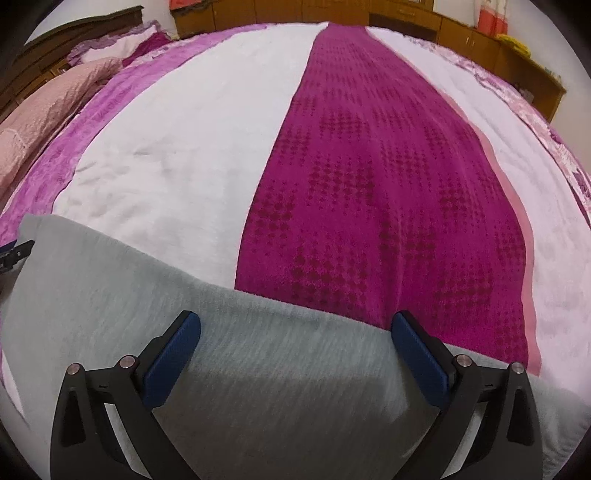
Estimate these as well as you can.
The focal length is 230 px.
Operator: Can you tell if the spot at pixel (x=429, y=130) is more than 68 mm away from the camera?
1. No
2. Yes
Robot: 2.
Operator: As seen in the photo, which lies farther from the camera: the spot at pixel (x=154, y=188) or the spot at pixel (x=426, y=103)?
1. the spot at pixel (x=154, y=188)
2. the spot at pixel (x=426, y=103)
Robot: 2.
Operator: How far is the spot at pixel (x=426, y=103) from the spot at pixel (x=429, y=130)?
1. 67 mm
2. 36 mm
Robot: 1.
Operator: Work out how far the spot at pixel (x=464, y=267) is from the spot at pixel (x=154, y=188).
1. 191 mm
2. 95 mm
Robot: 1.
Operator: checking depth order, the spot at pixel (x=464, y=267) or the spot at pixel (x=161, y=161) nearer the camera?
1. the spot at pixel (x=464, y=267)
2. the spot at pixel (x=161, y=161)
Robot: 1.
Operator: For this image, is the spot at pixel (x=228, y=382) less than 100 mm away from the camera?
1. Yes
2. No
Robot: 1.
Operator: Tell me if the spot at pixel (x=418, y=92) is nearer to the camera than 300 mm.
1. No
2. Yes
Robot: 2.
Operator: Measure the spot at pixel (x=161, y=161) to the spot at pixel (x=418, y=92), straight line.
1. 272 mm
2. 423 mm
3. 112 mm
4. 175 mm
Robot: 1.
